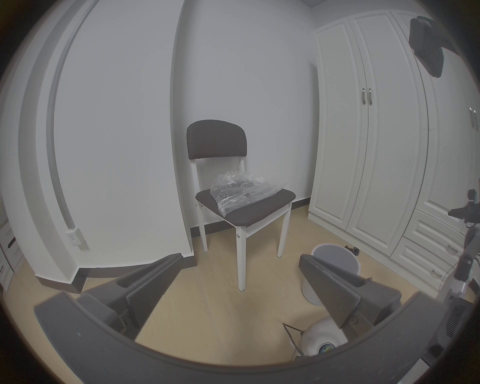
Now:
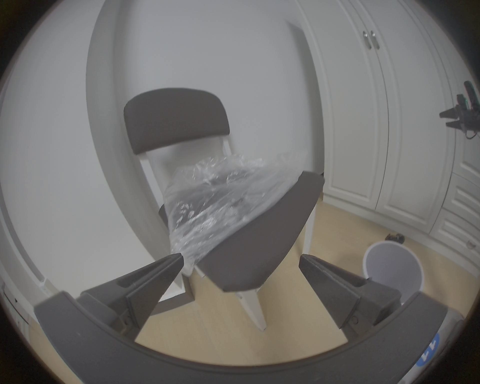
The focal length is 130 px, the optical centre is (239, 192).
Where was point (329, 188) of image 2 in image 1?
[313, 208]
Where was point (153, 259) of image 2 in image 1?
[183, 224]
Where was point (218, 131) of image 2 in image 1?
[239, 153]
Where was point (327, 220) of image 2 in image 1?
[306, 231]
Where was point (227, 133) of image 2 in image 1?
[244, 155]
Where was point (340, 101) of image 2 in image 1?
[331, 142]
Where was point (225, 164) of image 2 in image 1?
[241, 177]
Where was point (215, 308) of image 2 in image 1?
[211, 272]
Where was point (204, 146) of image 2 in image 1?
[226, 160]
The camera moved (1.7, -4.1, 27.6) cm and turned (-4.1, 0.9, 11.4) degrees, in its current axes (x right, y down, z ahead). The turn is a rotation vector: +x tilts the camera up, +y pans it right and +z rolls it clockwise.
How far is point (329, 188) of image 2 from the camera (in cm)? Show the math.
Match in image 1: (313, 208)
Lens distortion: too large to triangulate
Estimated depth ≈ 83.1 cm
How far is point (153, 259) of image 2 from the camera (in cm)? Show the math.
Match in image 1: (183, 224)
Lens distortion: too large to triangulate
Estimated depth ≈ 33.2 cm
